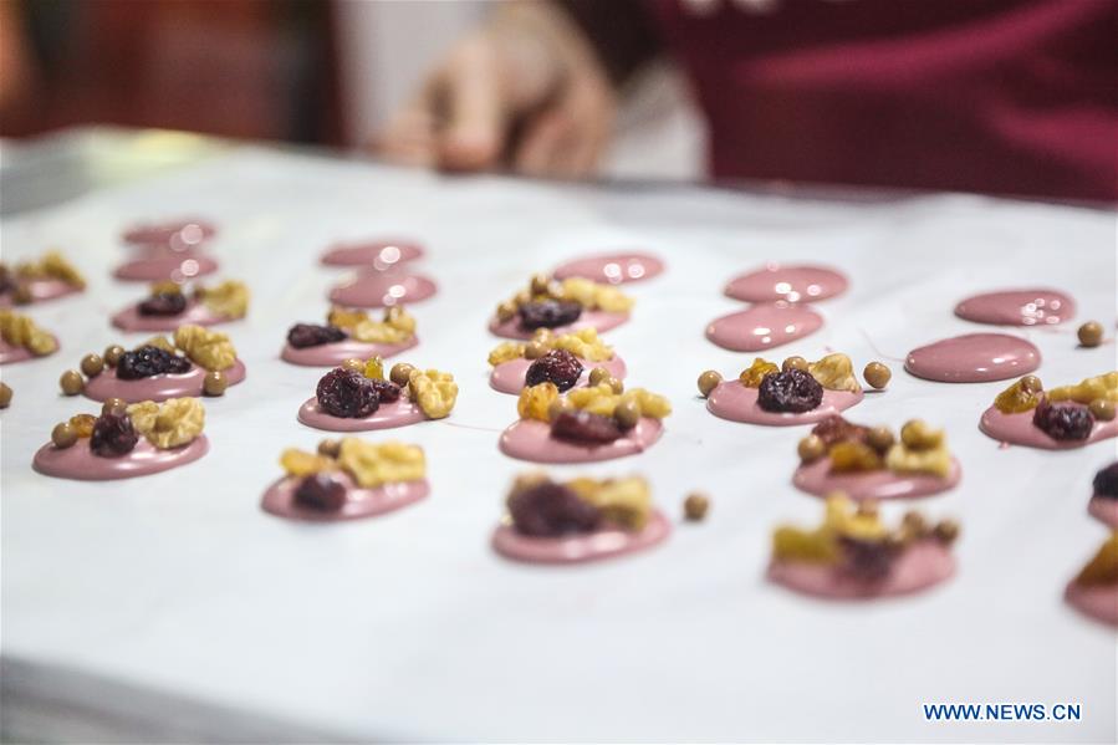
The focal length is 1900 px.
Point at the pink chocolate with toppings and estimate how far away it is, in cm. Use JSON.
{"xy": [846, 587], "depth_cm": 38.8}
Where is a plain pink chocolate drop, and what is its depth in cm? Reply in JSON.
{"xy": [974, 358], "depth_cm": 50.2}
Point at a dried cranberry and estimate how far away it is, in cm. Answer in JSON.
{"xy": [551, 511], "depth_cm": 41.1}
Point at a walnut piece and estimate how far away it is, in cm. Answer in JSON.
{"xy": [381, 462], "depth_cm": 44.2}
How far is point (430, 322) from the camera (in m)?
0.576
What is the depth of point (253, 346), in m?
0.560
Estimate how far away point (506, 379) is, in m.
0.511
